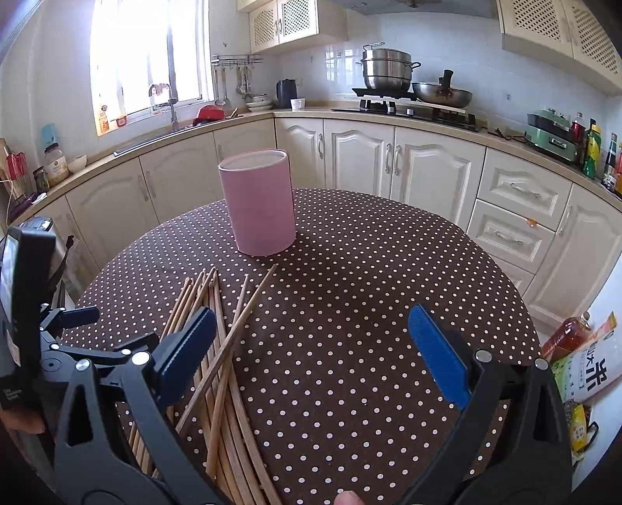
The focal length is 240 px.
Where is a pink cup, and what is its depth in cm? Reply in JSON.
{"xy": [255, 179], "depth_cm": 23.4}
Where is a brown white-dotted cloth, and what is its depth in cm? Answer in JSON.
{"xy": [346, 407], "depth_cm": 13.7}
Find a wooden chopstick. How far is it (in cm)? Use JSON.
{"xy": [232, 337], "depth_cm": 17.4}
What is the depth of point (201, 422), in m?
0.123
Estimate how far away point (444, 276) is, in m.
0.236
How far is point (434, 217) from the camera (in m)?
0.332
